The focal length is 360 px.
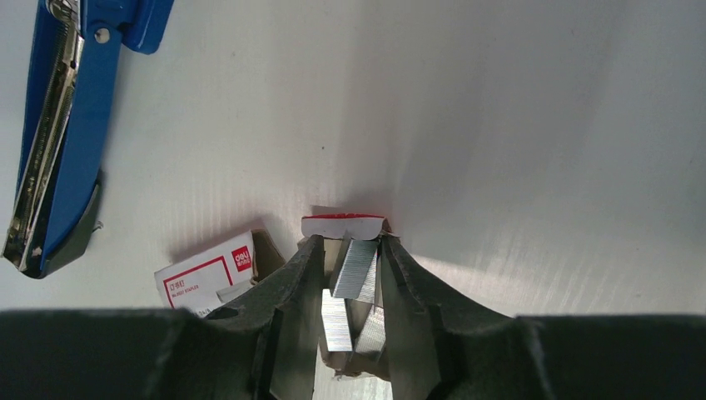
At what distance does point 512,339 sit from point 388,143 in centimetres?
11.1

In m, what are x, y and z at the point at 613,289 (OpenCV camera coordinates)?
(0.097, 0.034, 0.134)

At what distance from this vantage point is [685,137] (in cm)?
11.2

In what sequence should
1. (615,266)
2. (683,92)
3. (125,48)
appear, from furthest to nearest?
(125,48) > (615,266) > (683,92)

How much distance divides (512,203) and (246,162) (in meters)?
0.112

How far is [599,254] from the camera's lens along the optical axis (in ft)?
0.430

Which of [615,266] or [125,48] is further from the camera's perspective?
[125,48]

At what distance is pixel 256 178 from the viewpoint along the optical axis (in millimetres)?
160

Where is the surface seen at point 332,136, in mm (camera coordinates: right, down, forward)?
(-10, -26, 144)

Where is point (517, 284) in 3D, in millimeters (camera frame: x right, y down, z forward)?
(65, 34, 144)

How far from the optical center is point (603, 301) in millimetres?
136

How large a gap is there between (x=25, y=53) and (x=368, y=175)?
178mm

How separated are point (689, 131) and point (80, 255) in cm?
28.0

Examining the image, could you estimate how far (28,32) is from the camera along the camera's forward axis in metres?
0.167

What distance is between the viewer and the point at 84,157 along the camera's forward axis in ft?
0.525

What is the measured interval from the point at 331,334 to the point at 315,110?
99mm

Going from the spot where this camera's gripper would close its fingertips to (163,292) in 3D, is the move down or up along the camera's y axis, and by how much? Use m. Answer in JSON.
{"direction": "down", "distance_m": 0.029}

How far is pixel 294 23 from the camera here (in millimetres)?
133

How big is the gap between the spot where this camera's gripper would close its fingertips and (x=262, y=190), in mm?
48

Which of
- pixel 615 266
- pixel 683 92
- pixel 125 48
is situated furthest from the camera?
pixel 125 48

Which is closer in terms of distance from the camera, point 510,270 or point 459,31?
point 459,31

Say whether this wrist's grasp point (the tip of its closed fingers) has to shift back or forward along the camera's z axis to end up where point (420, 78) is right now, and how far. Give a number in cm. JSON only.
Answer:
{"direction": "back", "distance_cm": 2.1}

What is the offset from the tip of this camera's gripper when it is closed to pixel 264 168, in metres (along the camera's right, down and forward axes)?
(-0.039, -0.031, 0.008)

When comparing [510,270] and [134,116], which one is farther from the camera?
[134,116]

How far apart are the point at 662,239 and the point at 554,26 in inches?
3.24

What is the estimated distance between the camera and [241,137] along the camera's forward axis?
0.156m

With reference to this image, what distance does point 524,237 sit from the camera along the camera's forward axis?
137 mm
